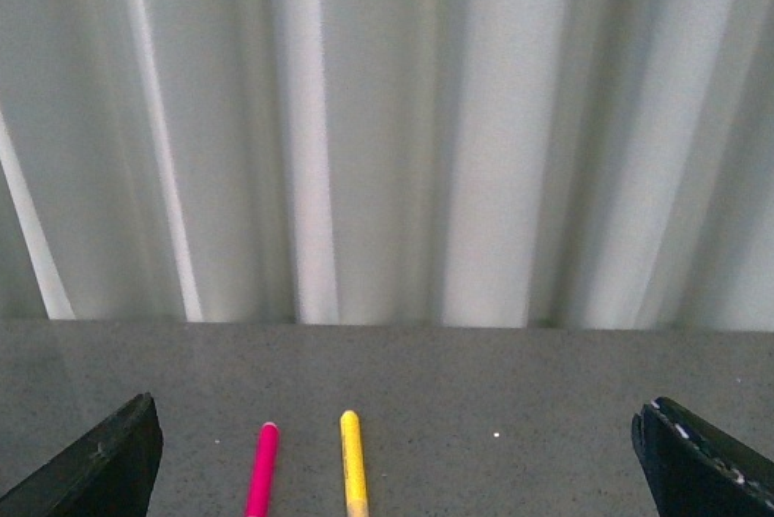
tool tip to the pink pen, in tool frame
7.0 cm left, then 28.1 cm down, then 21.6 cm forward
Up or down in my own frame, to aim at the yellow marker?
down
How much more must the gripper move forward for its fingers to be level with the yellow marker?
23.3 cm
